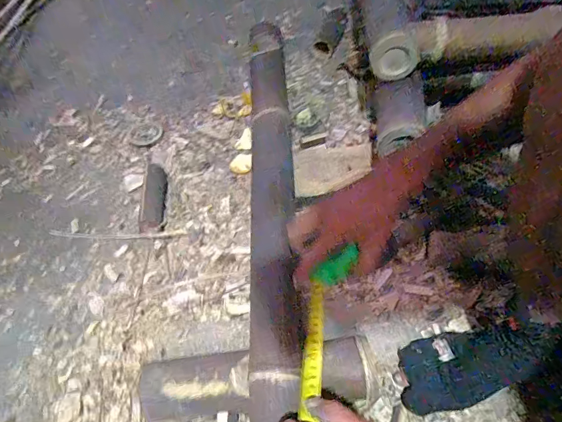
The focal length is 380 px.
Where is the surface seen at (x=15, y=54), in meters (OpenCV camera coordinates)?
(-0.565, -0.331, 0.809)

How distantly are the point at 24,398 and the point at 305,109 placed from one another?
27.54 inches

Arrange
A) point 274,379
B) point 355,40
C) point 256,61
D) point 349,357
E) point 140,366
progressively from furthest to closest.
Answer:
point 355,40 → point 256,61 → point 140,366 → point 349,357 → point 274,379

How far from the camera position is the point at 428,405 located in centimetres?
49.6

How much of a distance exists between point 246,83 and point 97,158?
1.204 ft

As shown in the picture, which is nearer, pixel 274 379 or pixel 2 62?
pixel 274 379

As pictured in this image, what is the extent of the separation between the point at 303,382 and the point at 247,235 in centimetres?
30.1

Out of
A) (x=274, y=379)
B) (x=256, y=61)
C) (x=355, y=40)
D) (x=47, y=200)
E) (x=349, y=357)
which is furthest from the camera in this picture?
(x=355, y=40)

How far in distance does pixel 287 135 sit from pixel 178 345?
440mm

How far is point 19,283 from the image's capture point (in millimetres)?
621

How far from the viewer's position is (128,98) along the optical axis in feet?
2.736

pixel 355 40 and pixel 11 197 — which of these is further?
pixel 355 40

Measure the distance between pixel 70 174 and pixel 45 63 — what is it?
29.5 cm

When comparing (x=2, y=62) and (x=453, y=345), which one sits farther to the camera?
(x=2, y=62)

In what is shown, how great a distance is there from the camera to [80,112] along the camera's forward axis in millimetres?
850

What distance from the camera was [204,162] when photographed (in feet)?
2.516

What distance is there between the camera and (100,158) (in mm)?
785

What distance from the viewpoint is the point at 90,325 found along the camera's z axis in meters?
0.573

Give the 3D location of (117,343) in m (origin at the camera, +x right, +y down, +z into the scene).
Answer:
(-0.248, 0.200, 0.556)

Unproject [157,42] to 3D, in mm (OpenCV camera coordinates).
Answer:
(-306, -412, 957)

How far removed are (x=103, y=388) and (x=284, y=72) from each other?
711 mm

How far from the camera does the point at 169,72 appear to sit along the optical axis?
41.54 inches

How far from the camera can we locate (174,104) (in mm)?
840
